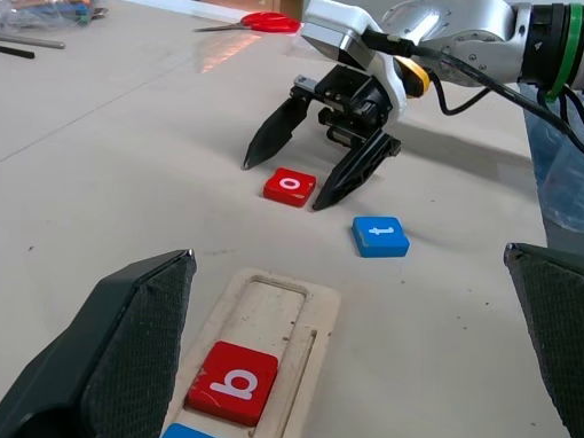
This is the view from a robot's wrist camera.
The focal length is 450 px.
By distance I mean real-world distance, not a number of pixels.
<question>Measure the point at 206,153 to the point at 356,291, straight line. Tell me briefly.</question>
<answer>roughly 7.0 inches</answer>
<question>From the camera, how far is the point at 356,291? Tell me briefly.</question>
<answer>Around 10.0 inches.</answer>
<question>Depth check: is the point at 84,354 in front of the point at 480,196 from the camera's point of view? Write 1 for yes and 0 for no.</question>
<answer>1</answer>
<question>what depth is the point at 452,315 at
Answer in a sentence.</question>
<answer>I'd say 9.7 inches.</answer>
